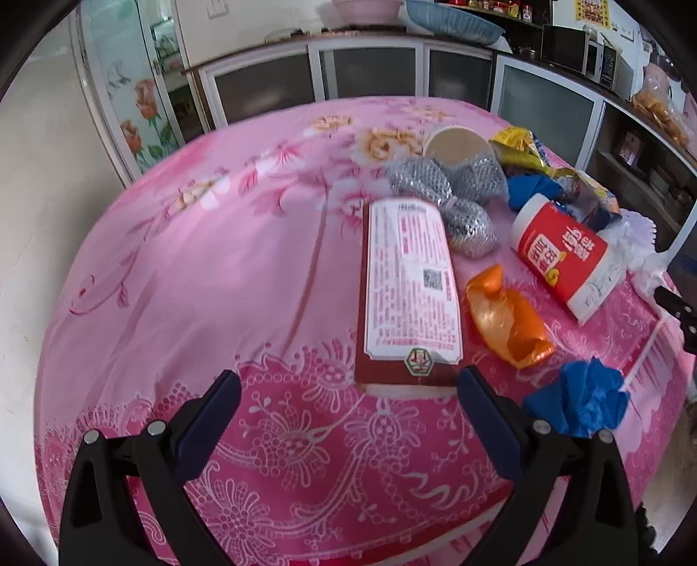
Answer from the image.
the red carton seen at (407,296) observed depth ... 0.128 m
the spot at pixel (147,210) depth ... 0.266 m
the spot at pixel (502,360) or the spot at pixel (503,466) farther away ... the spot at pixel (502,360)
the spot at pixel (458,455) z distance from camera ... 0.112 m
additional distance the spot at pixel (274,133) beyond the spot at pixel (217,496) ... 0.264 m
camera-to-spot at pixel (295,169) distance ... 0.282 m
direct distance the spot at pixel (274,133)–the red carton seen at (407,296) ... 0.385 m
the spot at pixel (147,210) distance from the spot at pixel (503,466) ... 0.410 m
